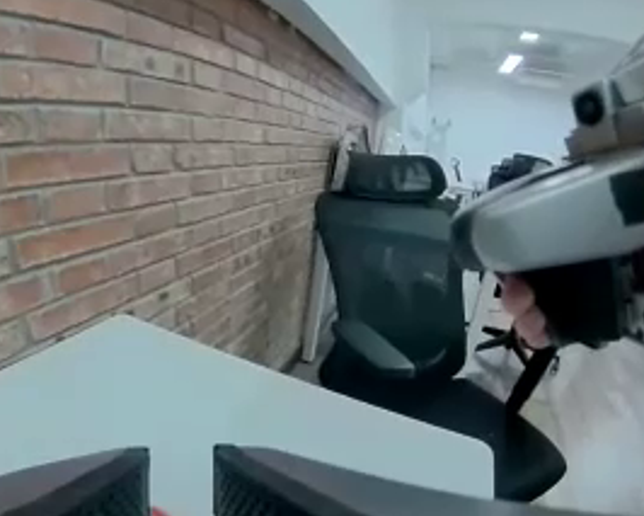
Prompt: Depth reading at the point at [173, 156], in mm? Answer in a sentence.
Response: The camera depth at the point at [173, 156] is 638 mm.

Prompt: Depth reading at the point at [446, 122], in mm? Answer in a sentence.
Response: The camera depth at the point at [446, 122] is 4566 mm.

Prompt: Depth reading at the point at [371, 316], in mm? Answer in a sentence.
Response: The camera depth at the point at [371, 316] is 1060 mm.

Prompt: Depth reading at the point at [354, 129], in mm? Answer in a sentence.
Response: The camera depth at the point at [354, 129] is 1653 mm.

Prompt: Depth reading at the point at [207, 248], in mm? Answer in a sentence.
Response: The camera depth at the point at [207, 248] is 806 mm.

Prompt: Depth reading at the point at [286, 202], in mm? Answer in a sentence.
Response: The camera depth at the point at [286, 202] is 1243 mm.

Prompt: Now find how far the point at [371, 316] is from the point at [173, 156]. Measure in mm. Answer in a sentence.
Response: The point at [173, 156] and the point at [371, 316] are 691 mm apart.

